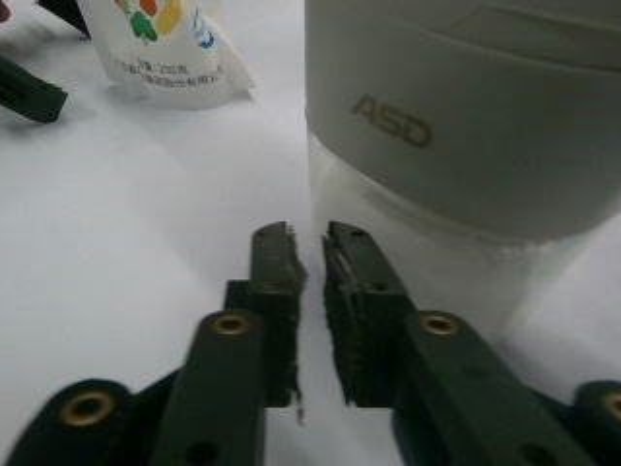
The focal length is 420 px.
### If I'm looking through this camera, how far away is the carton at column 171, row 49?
Estimated at 19.6cm.

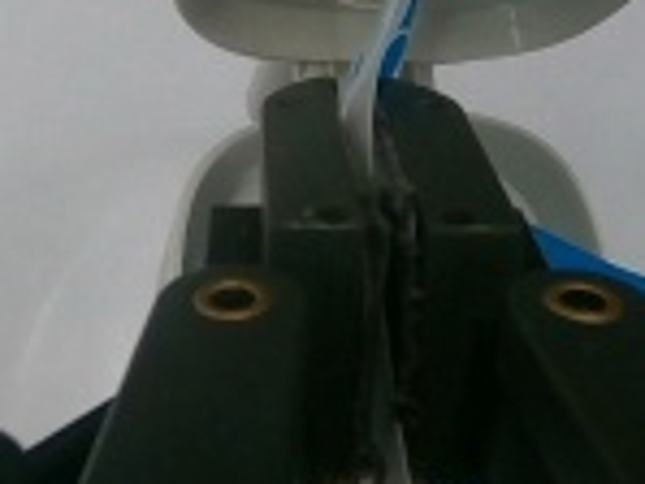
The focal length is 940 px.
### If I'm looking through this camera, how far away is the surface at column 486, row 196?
Estimated at 9.3cm.

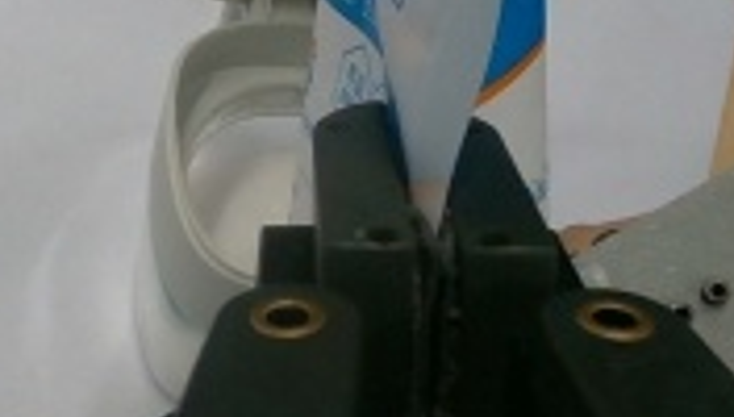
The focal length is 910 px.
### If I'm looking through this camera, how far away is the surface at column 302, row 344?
Estimated at 7.5cm.

